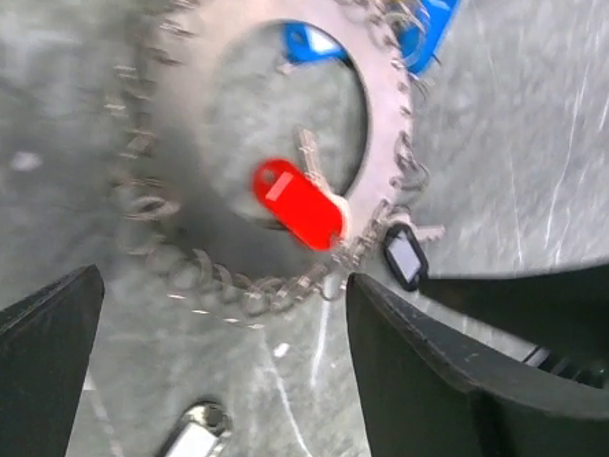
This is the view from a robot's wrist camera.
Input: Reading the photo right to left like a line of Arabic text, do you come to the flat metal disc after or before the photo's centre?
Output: After
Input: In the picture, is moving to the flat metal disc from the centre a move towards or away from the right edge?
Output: Away from
